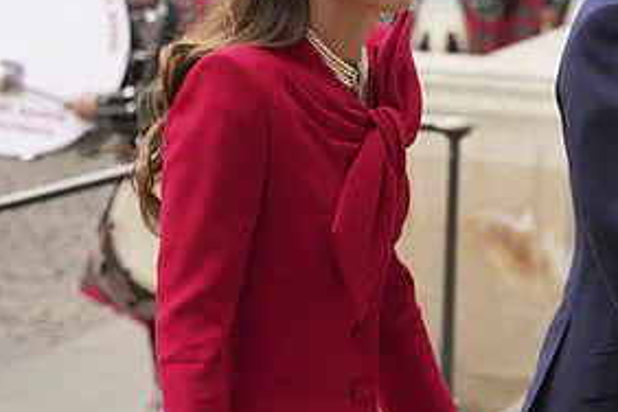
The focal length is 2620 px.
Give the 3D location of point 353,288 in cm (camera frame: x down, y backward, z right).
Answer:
(9, -303, 5)

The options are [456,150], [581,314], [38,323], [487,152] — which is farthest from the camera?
[38,323]

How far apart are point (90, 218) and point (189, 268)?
8247mm

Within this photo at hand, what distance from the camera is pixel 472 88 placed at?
23.8 feet

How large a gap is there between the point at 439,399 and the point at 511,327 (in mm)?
4177

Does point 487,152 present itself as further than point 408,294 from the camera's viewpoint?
Yes

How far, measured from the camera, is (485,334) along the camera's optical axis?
7.51 metres

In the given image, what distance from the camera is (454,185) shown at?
19.8 ft

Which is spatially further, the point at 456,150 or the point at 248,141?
the point at 456,150

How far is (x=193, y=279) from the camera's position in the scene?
2.92 metres

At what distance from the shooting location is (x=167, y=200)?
2955 millimetres

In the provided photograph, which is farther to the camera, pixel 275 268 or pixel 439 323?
pixel 439 323

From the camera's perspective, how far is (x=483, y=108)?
23.8 ft

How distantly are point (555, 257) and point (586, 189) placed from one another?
12.9ft

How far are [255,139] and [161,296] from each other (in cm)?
21

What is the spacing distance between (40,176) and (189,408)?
30.2ft

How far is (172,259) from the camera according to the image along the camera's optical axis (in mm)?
2932

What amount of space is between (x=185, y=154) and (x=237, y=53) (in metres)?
0.13

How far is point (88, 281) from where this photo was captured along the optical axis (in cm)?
703

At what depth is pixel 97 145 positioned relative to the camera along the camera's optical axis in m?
8.07

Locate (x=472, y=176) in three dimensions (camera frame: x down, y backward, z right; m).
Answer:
(-0.08, -7.31, 0.46)

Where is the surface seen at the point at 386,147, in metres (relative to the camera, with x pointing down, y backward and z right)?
(-0.07, -3.08, 0.09)

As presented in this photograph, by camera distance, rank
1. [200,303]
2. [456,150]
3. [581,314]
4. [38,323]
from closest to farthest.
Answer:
[200,303]
[581,314]
[456,150]
[38,323]
